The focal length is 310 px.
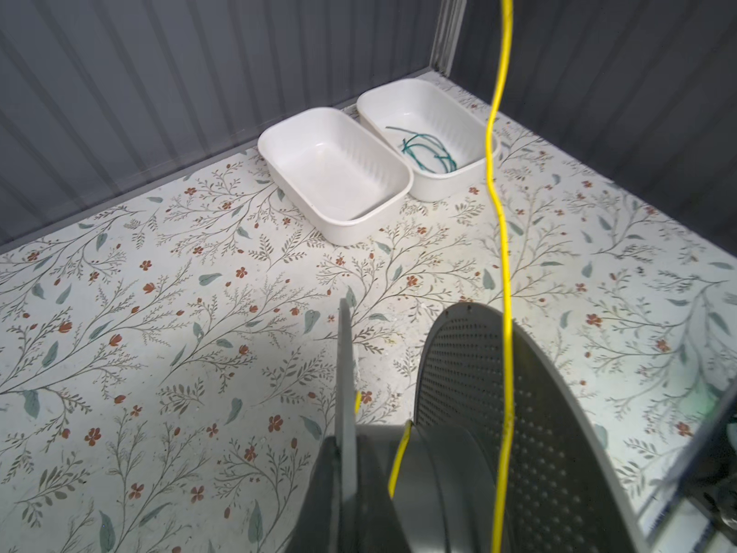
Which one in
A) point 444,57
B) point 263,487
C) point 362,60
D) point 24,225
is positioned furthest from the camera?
point 444,57

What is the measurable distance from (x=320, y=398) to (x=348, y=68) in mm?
617

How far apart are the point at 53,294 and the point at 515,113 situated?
0.90 m

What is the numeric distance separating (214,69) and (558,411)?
0.62 meters

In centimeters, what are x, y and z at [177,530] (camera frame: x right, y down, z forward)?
(-18.3, 22.6, 28.2)

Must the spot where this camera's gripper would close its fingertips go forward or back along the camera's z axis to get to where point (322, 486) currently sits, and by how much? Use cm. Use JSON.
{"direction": "back", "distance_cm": 2.2}

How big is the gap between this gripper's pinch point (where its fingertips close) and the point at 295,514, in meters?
0.27

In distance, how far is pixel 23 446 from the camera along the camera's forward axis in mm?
304

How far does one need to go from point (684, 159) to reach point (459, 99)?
15.32 inches

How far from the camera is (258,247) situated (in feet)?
1.50

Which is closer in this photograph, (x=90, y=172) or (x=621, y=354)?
(x=621, y=354)

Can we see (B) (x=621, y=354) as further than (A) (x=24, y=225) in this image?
No

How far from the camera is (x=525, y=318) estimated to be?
1.390 feet

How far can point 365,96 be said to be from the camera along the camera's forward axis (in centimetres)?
56.2

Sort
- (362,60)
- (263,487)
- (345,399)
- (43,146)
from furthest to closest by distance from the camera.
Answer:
(362,60) → (43,146) → (263,487) → (345,399)

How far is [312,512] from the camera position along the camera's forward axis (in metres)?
0.07

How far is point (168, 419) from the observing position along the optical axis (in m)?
0.33

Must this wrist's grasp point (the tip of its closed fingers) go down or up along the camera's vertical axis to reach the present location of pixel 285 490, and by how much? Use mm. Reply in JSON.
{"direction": "down", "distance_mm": 150}

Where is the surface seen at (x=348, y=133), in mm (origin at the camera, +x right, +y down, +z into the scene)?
(-37, -232, 537)

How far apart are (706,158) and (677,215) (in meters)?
0.09

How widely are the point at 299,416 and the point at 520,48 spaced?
0.75 metres

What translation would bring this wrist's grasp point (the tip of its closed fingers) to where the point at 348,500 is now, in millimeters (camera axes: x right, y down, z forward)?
(3, -2, -22)

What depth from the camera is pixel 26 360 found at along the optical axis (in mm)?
349

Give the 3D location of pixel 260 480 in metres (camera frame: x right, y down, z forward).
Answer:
(-0.110, 0.194, 0.308)

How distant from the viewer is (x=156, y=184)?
0.52 metres

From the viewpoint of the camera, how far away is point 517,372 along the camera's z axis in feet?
0.37

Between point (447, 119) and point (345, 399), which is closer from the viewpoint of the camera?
point (345, 399)
